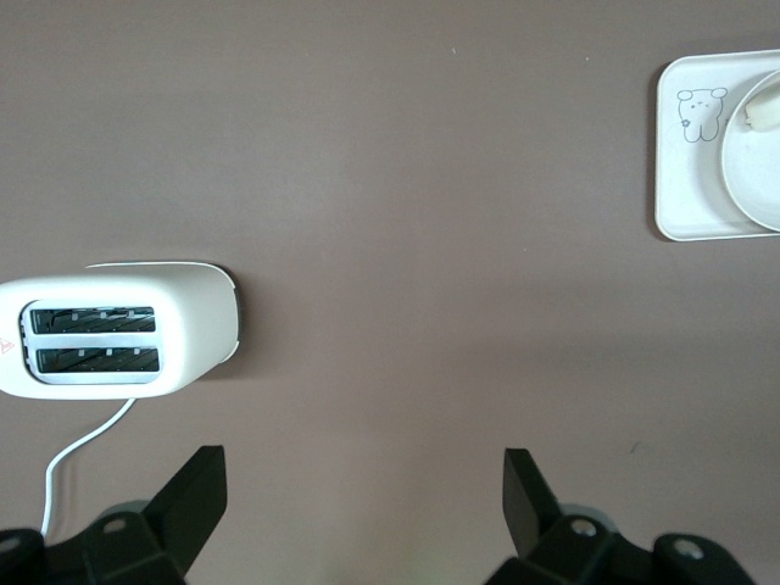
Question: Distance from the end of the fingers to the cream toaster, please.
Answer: approx. 44.6 cm

